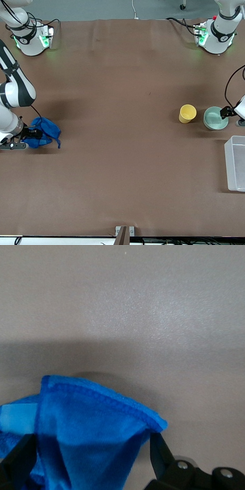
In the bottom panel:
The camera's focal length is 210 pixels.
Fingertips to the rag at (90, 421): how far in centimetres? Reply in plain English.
3.2cm away.
